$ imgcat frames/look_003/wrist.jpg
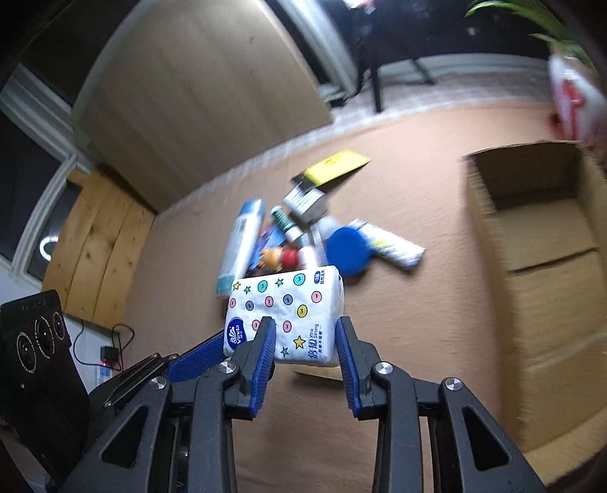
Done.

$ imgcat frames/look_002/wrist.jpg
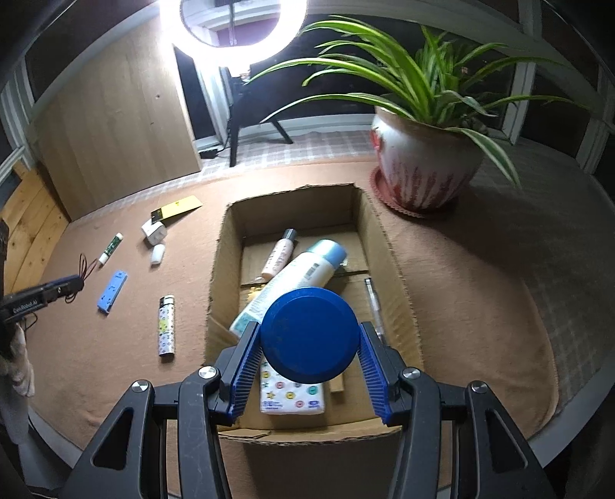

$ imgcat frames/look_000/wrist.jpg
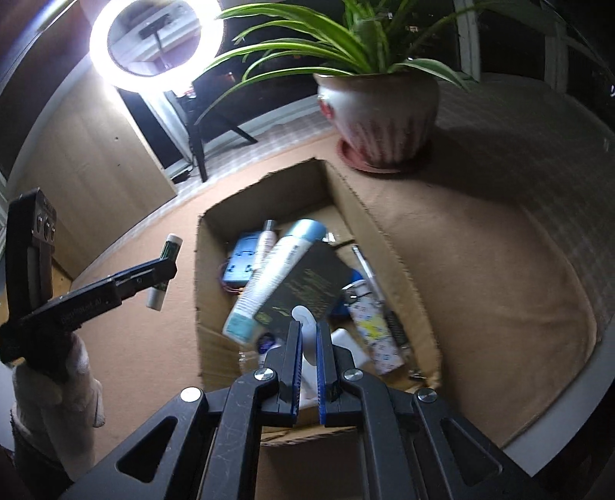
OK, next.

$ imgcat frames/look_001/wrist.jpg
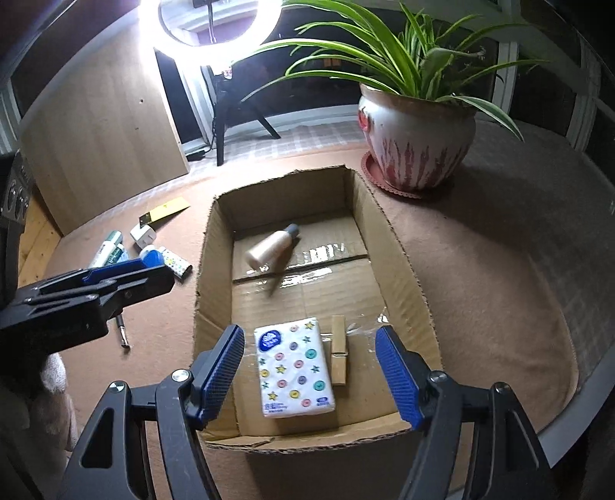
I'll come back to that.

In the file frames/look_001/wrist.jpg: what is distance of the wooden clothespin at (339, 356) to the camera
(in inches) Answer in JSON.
{"value_in": 7}
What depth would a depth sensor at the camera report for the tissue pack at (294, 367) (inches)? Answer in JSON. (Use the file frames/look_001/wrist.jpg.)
{"value_in": 7}
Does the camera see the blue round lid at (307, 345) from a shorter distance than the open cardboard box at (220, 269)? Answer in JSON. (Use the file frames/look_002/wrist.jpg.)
{"value": true}
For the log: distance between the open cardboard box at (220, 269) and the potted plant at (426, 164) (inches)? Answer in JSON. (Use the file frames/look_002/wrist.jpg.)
{"value_in": 10}
